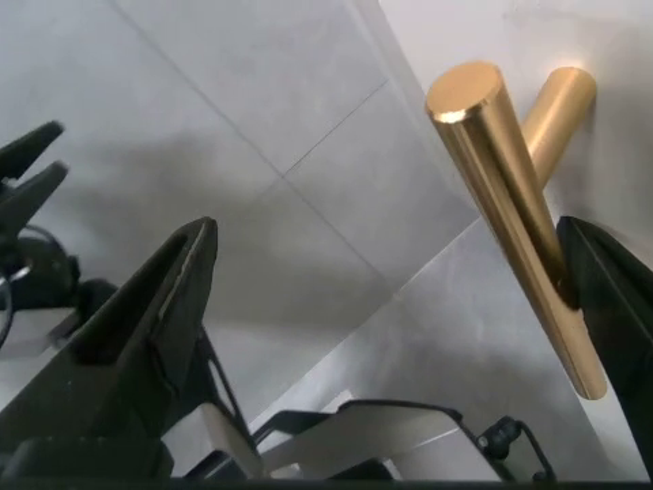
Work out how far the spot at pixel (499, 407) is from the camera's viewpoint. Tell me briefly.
From the lens, the spot at pixel (499, 407) is about 72.5 cm away.
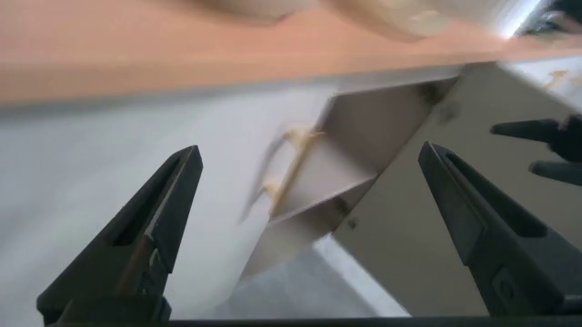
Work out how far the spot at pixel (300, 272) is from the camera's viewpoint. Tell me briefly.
From the lens, the spot at pixel (300, 272) is about 96.8 cm away.
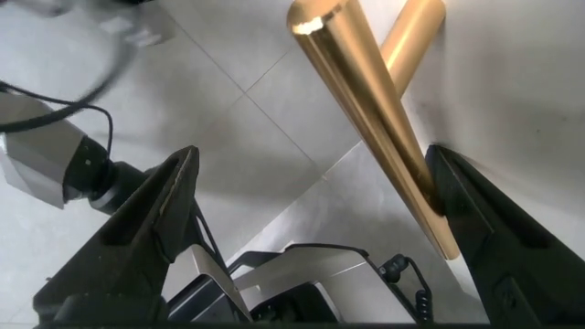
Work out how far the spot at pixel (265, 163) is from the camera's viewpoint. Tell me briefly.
From the lens, the spot at pixel (265, 163) is about 83.3 cm away.
